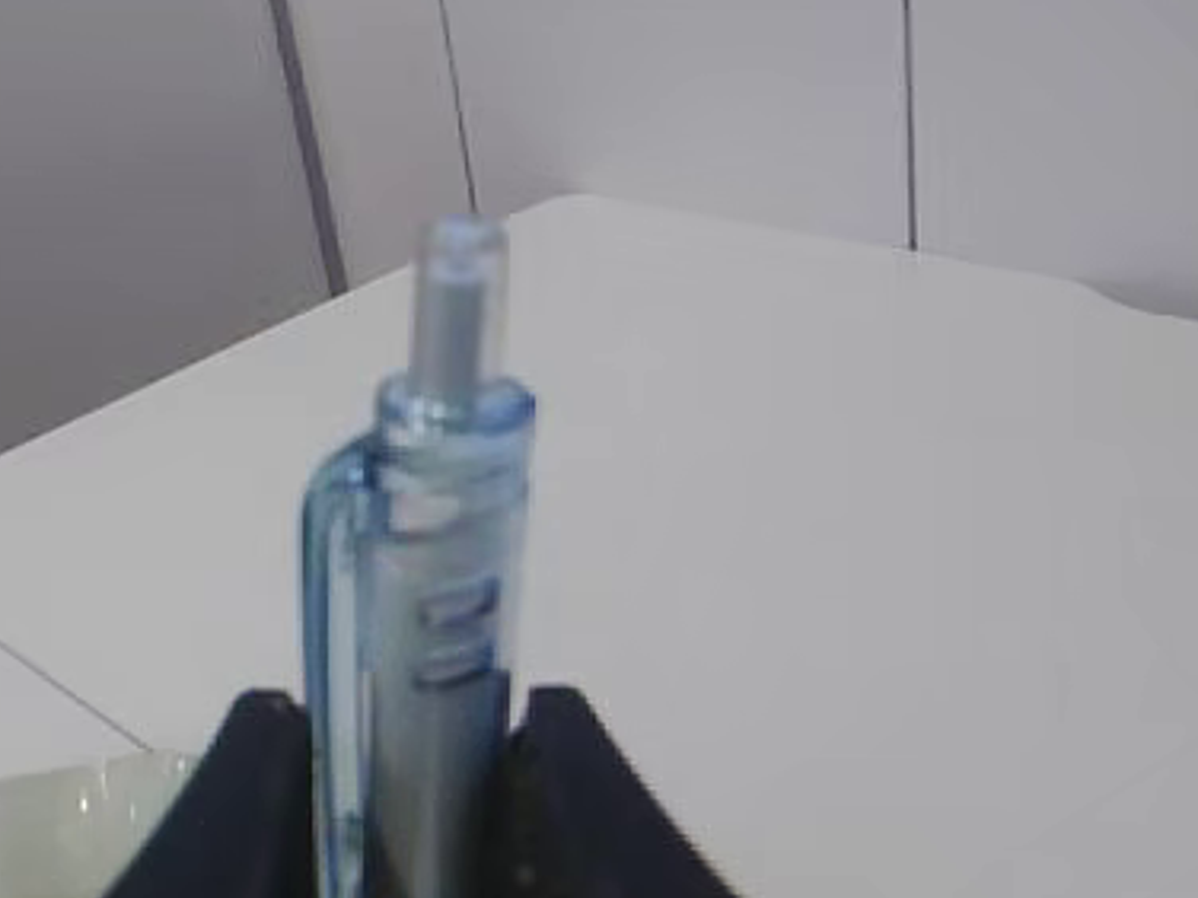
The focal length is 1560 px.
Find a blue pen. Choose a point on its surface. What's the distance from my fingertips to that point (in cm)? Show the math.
Where the fingertips would meet: pixel (399, 736), depth ≈ 12.1 cm
Blue pen: pixel (412, 517), depth ≈ 10.2 cm
Ahead = object depth - fingertip depth = 10.2 - 12.1 = -1.9 cm
Right of the fingertips ≈ 0.1 cm
Down from the fingertips ≈ -1.8 cm
Straight-line distance = √(ahead² + right² + down²) = √((-1.9)² + 0.1² + (-1.8)²) = 2.6 cm
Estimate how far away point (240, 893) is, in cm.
8.7
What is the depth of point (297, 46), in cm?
139.4
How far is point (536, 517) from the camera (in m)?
0.779
